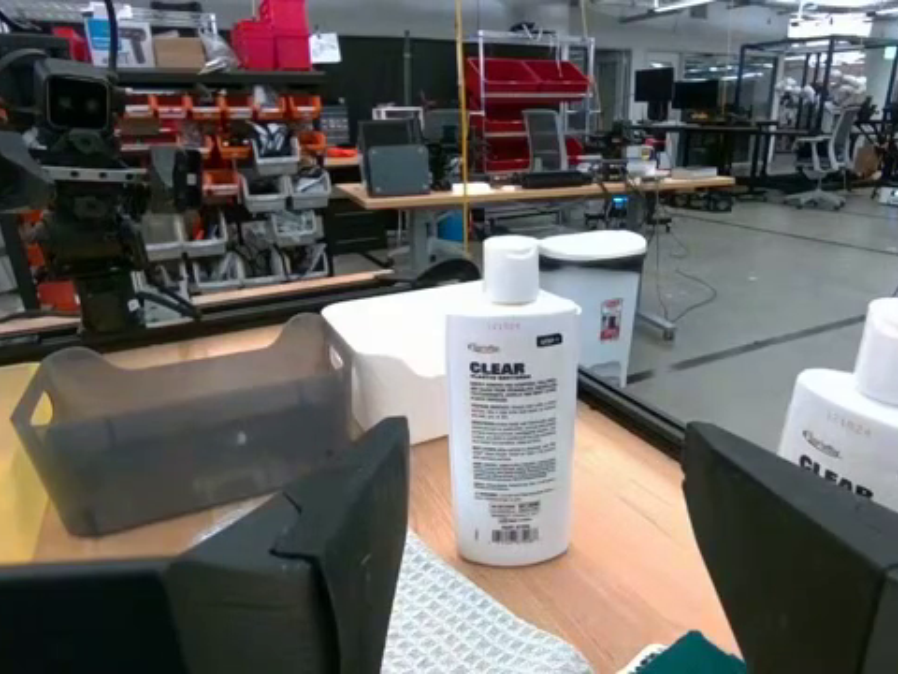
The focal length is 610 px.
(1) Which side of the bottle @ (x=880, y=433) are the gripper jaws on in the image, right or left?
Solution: left
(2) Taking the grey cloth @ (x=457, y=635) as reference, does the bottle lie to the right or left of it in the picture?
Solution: right
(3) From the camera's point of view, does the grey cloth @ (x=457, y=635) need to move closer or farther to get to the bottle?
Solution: closer
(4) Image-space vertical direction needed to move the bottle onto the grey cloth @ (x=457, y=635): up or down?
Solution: down
